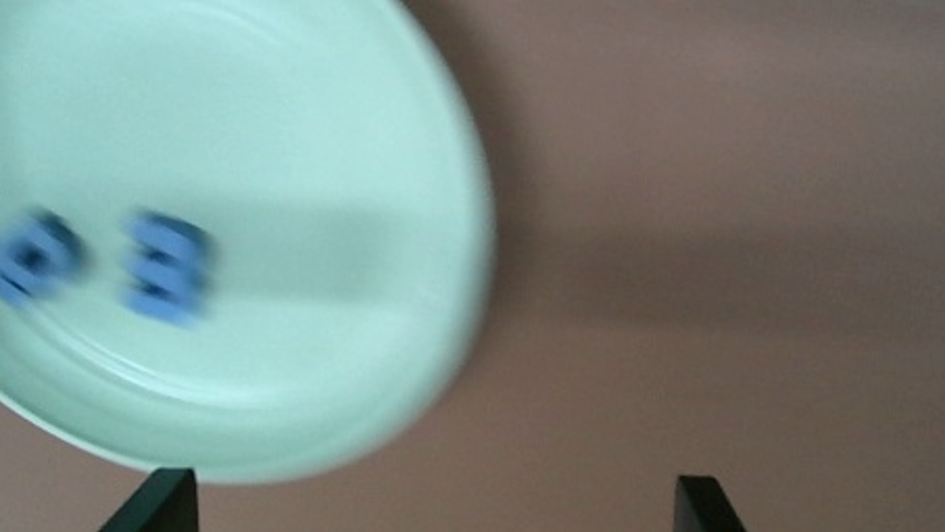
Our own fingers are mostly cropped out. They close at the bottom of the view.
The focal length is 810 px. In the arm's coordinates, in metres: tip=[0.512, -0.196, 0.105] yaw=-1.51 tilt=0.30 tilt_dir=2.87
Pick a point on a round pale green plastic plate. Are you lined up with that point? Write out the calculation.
Round pale green plastic plate: pixel (159, 163)
Where the gripper would land: (489, 278)
Offset right in the image ≈ -0.105 m
Offset up in the image ≈ 0.039 m
Image right, in the arm's axes = (cos(yaw), sin(yaw)) = (cos(-1.51), sin(-1.51)) = (0.061, -0.998)
Image up, in the arm's axes = (-sin(yaw), cos(yaw)) = (0.998, 0.061)
Move = offset right × image right + offset up × image up = -0.105 × (0.061, -0.998) + 0.039 × (0.998, 0.061) = (0.033, 0.107) m
Goal = tip + move = (0.512, -0.196) + (0.033, 0.107) = (0.545, -0.089) m
Length of the move = √(0.033² + 0.107²) = 0.112 m
Lined up (within 0.02 m)? 0.112 ≥ 0.02, so no
